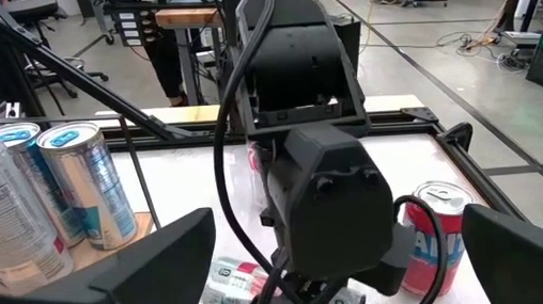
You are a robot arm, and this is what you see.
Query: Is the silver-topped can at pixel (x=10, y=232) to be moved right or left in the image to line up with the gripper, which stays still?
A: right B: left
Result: A
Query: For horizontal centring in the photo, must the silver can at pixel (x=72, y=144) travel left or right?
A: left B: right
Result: B
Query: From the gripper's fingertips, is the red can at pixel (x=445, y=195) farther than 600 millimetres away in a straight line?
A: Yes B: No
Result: B
